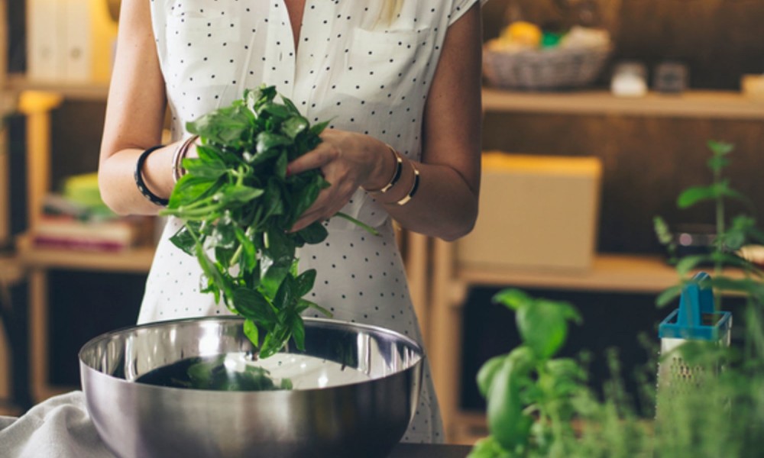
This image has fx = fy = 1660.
Query: Which is the more faraway one, the black beaded bracelet seen at (140,180) or the wicker basket? Answer in a sentence.
Result: The wicker basket sits farther back.
Query: i need the depth for the cardboard box
Report lengths in meters. Tell me briefly.
Result: About 3.85 meters from the camera.
Query: What distance is the rose gold bracelet seen at (181,157) from the camera at? Report lengths in meters. Tell me briefly.
Result: Maybe 2.12 meters.
Query: What's the distance to the metal grater from the camera position? Report lengths in meters. Answer in a sentence.
Result: I'd say 1.77 meters.
Query: depth of the bunch of basil
Report lengths in meters. Tell me briefly.
Result: Maybe 1.78 meters.
